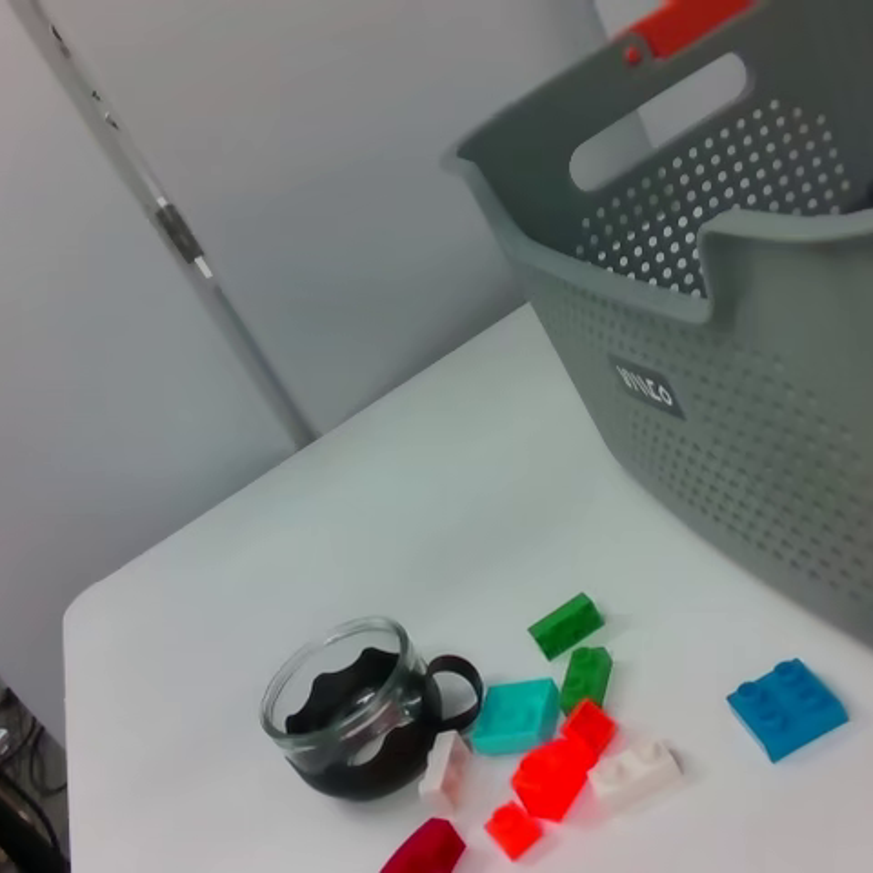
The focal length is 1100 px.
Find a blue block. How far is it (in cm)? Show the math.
Location: (790, 706)
Endpoints: (747, 730), (826, 685)
Size in pixels = sqrt((826 - 747)**2 + (730 - 685)**2) = 91 px
True size ~ 3.3 cm
Depth = focal length * true size / size in pixels = 1100 * 3.3 / 91 = 39.9 cm
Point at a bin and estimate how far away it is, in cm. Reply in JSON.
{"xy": [797, 382], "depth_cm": 32.9}
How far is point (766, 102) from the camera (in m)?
0.61
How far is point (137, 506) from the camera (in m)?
0.85
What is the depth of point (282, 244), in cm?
82.1
